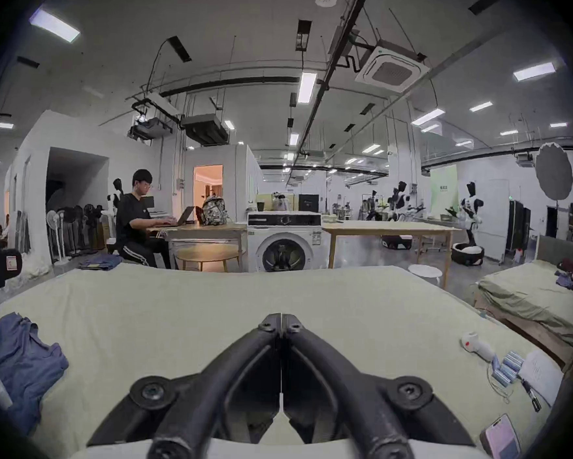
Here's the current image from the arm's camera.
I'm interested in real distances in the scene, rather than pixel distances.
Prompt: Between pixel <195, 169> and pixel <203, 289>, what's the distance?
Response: 6.590 metres

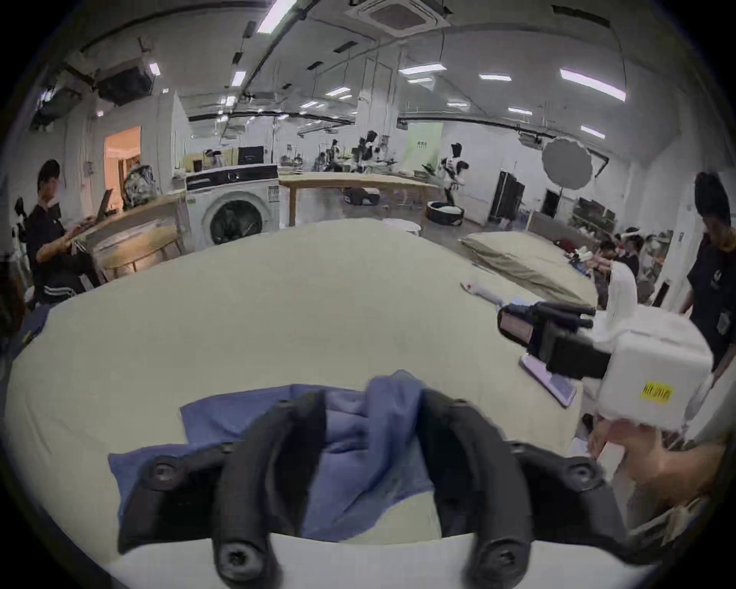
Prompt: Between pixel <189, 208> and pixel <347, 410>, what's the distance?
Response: 1.335 metres

